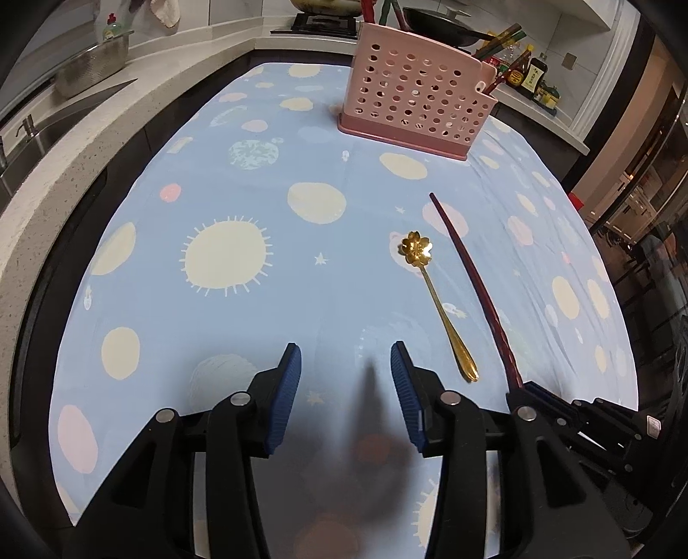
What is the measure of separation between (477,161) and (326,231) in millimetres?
275

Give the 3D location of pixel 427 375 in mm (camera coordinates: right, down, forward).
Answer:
(31, 37, 92)

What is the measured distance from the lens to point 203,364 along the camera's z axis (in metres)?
0.131

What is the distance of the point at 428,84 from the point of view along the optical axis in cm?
22.4

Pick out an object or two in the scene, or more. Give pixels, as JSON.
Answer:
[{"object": "kitchen counter", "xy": [108, 112]}]

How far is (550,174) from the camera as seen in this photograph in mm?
410

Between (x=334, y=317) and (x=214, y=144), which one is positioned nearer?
(x=334, y=317)

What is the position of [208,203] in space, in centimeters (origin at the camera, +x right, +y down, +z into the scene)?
(-11.2, -6.2, 19.1)

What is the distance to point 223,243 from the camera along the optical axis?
175 millimetres

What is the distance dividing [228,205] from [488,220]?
10.01 inches

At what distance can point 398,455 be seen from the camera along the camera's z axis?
0.123m

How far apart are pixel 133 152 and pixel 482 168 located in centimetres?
46.8

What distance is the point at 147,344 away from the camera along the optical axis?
0.127m

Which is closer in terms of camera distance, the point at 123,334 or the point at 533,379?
the point at 123,334

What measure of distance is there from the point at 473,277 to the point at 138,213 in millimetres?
292

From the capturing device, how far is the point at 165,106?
251mm

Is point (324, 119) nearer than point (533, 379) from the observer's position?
No

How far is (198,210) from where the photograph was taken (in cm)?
18.5
